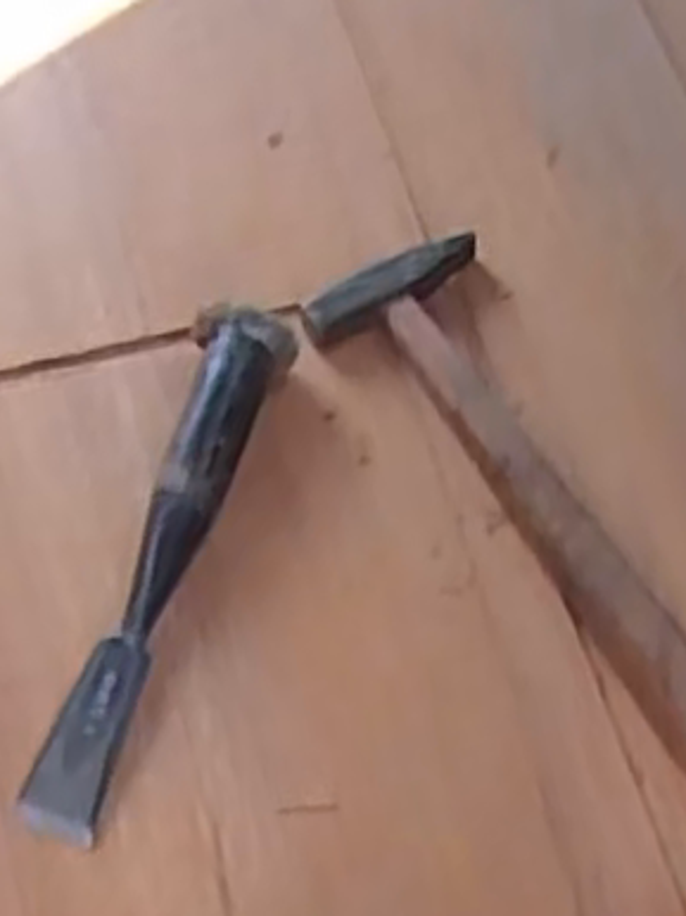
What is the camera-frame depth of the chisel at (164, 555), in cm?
68.5
